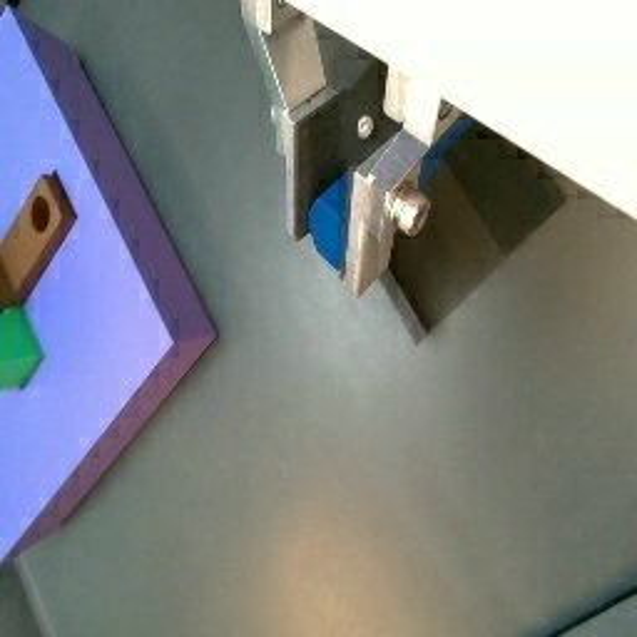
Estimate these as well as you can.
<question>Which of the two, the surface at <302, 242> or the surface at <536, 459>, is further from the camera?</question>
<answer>the surface at <302, 242></answer>
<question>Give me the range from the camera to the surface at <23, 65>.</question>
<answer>27.6 centimetres</answer>
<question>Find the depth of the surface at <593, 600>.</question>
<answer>21.8 centimetres</answer>
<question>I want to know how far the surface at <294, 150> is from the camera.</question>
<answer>13.4 centimetres</answer>
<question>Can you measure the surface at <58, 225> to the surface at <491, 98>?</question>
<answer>27.8 centimetres</answer>
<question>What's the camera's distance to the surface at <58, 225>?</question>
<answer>25.9 centimetres</answer>
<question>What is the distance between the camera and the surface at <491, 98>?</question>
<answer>6.8 centimetres</answer>
